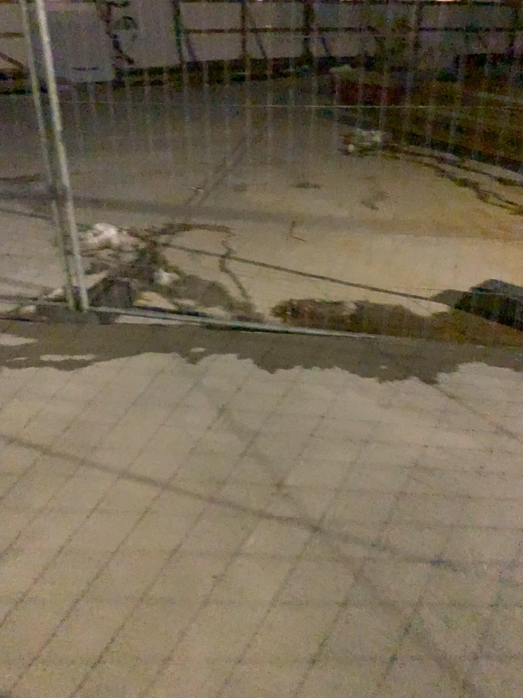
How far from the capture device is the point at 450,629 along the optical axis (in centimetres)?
162

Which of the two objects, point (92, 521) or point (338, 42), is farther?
point (338, 42)

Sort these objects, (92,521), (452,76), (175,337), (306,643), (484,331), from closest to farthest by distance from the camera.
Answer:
(306,643), (92,521), (452,76), (175,337), (484,331)

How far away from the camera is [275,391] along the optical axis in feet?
9.13

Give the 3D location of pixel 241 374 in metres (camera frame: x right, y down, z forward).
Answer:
(-0.10, 0.12, 2.95)

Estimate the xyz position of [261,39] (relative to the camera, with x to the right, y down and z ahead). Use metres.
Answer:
(0.00, -1.42, 2.78)

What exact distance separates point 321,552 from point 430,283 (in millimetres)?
2909

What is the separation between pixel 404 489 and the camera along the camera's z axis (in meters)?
2.14

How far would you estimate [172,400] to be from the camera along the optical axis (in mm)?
2770

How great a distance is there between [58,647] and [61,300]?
278cm

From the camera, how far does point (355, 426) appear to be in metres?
2.51

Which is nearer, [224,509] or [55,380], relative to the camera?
[224,509]

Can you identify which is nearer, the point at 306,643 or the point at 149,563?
the point at 306,643

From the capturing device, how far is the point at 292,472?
2260 millimetres

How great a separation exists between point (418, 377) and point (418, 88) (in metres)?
1.31

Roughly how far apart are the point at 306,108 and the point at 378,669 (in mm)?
2368

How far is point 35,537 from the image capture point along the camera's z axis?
2.03m

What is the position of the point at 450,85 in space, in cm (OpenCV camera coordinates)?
(84, -117, 268)

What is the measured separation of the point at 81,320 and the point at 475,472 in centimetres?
249

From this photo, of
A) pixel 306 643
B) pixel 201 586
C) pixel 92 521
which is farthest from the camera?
pixel 92 521

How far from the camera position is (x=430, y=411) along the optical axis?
2581 mm

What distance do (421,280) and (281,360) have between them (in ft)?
5.94

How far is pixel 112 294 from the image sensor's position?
160 inches
